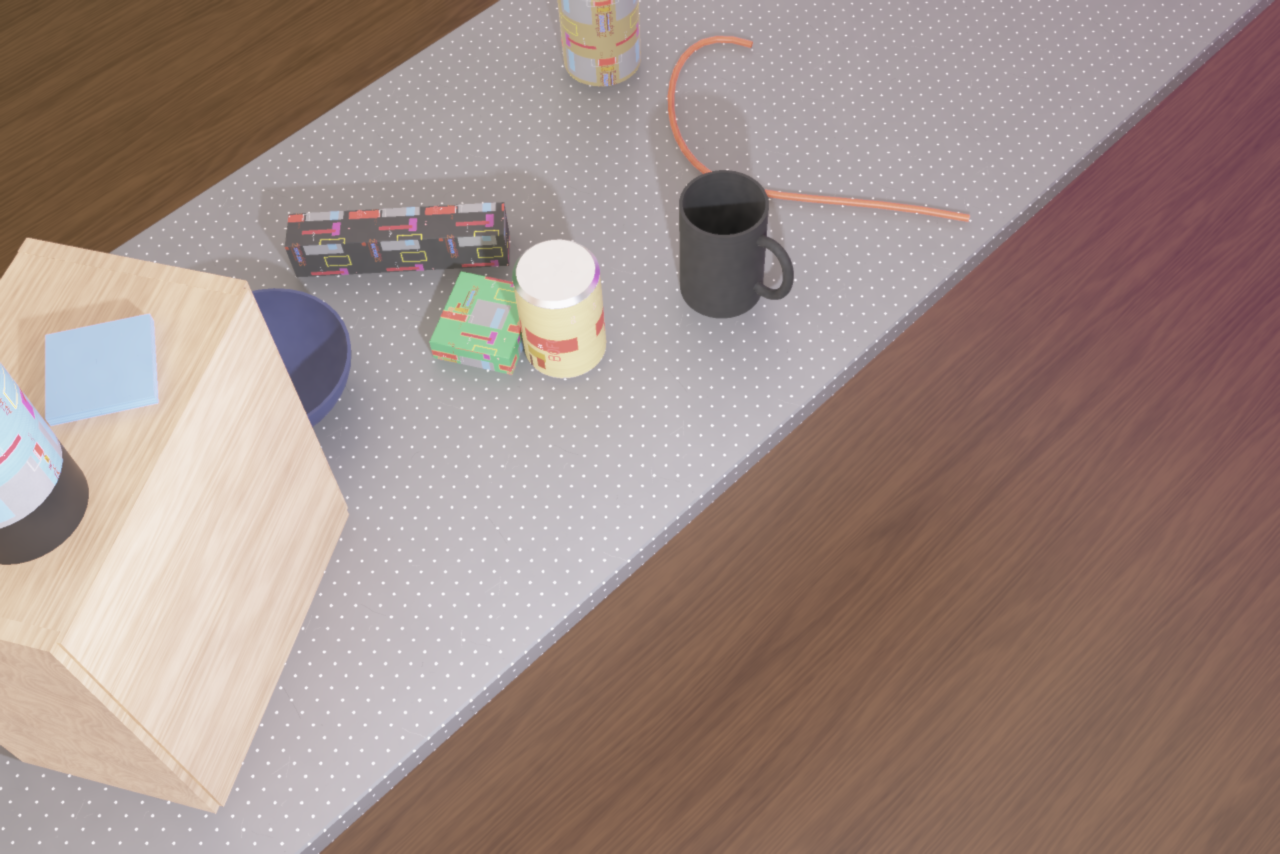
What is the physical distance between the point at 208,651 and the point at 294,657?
0.144 metres

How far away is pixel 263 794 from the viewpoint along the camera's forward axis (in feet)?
3.268

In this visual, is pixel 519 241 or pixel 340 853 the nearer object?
pixel 519 241

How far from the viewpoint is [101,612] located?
77.0 cm

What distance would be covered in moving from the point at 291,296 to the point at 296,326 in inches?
1.22

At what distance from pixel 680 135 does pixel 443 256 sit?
27.7 cm

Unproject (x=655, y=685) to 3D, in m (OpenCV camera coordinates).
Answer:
(0.024, 0.392, 2.020)

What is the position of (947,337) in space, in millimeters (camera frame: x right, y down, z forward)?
(543, -158, 2351)

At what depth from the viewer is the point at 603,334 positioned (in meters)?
1.178

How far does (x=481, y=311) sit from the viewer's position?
1.201 m

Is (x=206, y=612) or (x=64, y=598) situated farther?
(x=206, y=612)

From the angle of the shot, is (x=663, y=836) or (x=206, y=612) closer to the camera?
(x=206, y=612)

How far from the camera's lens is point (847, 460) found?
87.49 inches

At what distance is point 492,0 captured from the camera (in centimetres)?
286.8

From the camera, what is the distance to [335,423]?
1173 millimetres

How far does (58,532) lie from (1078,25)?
1142 mm

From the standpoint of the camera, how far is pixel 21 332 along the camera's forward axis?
85.3 cm
